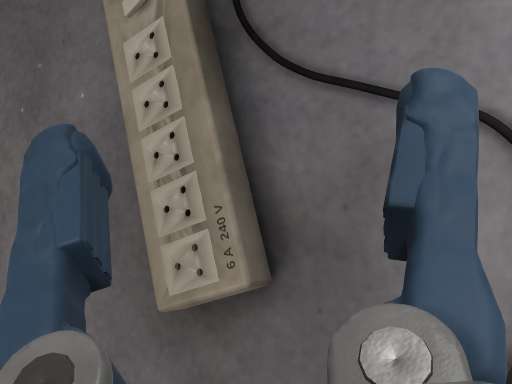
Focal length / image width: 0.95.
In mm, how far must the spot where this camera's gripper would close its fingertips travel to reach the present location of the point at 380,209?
229

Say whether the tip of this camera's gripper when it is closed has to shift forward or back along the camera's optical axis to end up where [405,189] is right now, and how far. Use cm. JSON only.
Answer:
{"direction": "back", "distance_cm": 3.6}

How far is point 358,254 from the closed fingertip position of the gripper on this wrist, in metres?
0.235

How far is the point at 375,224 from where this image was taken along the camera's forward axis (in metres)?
0.333

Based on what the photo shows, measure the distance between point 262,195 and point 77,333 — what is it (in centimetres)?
31.0

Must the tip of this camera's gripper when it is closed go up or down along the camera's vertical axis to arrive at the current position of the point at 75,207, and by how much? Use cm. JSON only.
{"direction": "down", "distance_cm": 1.8}

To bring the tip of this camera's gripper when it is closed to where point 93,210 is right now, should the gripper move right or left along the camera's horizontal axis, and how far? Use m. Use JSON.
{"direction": "left", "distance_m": 0.033}

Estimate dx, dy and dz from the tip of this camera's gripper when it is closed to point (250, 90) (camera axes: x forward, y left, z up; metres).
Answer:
(0.278, 0.002, 0.068)

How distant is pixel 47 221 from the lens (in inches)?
3.91

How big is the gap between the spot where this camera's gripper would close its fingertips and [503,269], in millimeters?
232

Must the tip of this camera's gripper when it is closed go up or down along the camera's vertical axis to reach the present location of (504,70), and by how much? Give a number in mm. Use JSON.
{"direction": "up", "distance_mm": 59}

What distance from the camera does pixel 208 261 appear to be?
0.361 metres

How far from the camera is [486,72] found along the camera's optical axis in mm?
304

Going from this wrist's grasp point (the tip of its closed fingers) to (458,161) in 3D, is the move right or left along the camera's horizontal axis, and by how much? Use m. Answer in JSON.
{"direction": "right", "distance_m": 0.041}

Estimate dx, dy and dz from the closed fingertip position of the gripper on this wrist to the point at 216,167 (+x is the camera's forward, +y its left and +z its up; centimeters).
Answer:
(24.4, 2.7, 0.4)

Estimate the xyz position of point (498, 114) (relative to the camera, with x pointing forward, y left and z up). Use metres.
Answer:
(0.298, -0.148, 0.047)

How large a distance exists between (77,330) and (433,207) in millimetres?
64

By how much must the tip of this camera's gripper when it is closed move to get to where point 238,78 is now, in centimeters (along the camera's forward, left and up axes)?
(28.5, 1.2, 8.0)

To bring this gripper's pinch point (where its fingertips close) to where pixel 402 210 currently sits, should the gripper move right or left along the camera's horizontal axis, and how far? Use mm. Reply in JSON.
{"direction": "right", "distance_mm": 28}

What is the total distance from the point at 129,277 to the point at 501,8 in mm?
365
